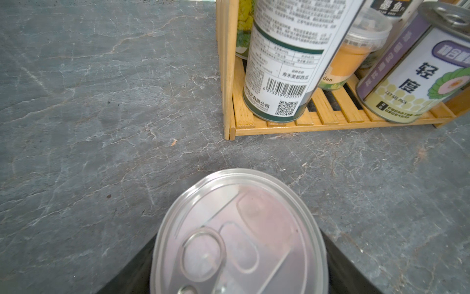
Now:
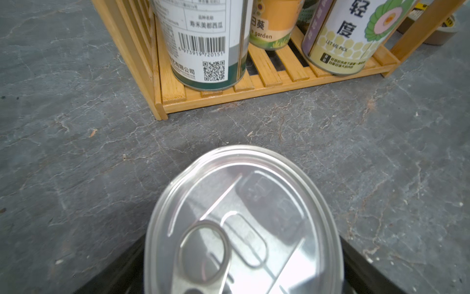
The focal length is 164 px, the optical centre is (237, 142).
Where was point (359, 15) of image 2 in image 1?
[425, 76]
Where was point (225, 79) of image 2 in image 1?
[292, 114]
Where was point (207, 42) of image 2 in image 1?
[290, 88]
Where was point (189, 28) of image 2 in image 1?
[280, 77]
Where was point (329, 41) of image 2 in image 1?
[389, 92]
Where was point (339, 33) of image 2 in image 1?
[401, 88]
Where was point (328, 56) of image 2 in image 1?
[385, 104]
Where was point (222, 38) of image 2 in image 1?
[304, 86]
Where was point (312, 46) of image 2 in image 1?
[369, 93]
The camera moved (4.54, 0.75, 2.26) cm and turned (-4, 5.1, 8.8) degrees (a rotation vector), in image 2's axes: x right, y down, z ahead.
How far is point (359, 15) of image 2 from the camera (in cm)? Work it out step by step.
Same point in image 1: (425, 76)
Lens distortion: small, but non-square pixels can throw off triangulation
Depth: about 13.4 cm
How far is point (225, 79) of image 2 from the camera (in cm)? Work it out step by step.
Same point in image 1: (292, 114)
Lens distortion: small
Without the rotation = (292, 114) rotated by (4, -5.1, -8.8) degrees = (271, 96)
Shift in x = 271 - 225 = 46 px
Pixels from centre = 271 - 237 = 34 px
Depth = (focal length * move right - pixels from centre * move ahead) / shift = (164 * 4.54 - 34 * 2.26) / 46 = (744.56 - 76.84) / 46 = 667.72 / 46 = 14.5 cm
